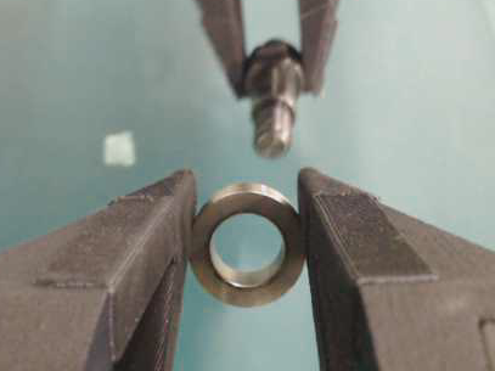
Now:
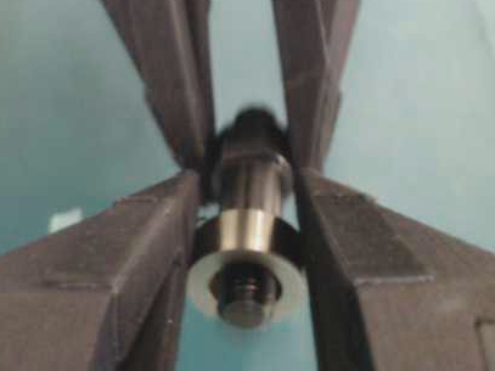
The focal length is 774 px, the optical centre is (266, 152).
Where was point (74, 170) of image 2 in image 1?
[123, 99]
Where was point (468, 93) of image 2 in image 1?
[462, 47]
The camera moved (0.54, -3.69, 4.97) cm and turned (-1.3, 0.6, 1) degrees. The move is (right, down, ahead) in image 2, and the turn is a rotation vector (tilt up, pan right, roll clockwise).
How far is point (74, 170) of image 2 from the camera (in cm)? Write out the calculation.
Same point in image 1: (123, 99)
Lens distortion: small
Corrected for the turn = (123, 99) rotated by (1.3, -0.6, -1) degrees = (113, 84)
Disparity in y = 84 - 170 = -86 px
Pixels from centre = 84 - 152 = -68 px
Depth = (focal length * move down - pixels from centre * move ahead) / disparity = (774 * (-3.69) - (-68) * 4.97) / (-86) = (-2856.06 - (-337.96)) / (-86) = -2518.1 / (-86) = 29.3 cm
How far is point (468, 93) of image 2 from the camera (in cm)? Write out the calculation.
Same point in image 1: (462, 47)
Lens distortion: small
Corrected for the turn = (462, 47) rotated by (1.3, -0.6, -1) degrees = (452, 26)
Disparity in y = 26 - 93 = -67 px
Pixels from centre = 26 - 152 = -126 px
Depth = (focal length * move down - pixels from centre * move ahead) / disparity = (774 * (-3.69) - (-126) * 4.97) / (-67) = (-2856.06 - (-626.22)) / (-67) = -2229.84 / (-67) = 33.3 cm
